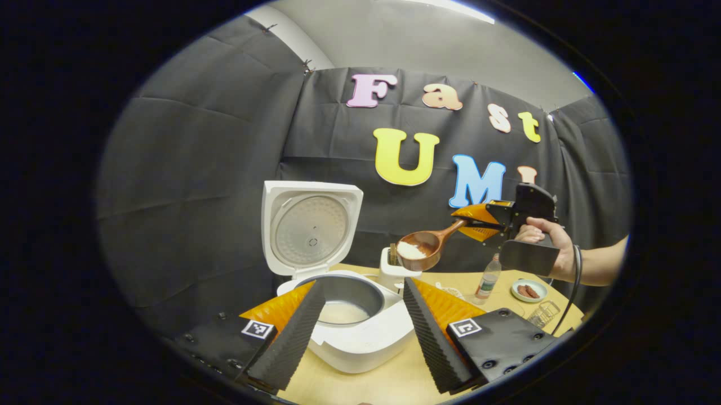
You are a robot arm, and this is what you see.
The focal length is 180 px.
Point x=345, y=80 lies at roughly 899 millimeters from the camera.
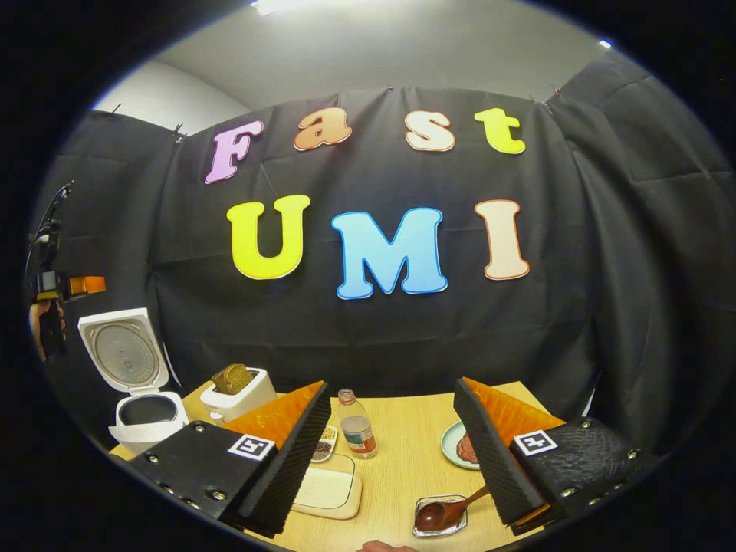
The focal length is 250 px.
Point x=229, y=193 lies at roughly 778 millimeters from the camera.
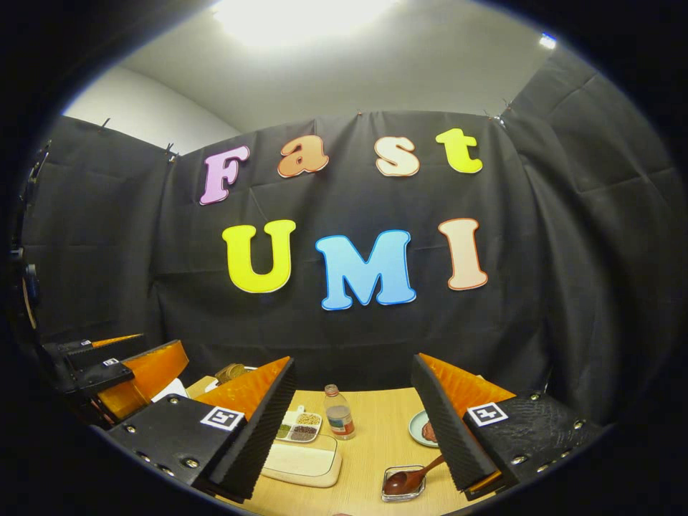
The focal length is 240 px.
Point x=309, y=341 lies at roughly 831 millimeters from the camera.
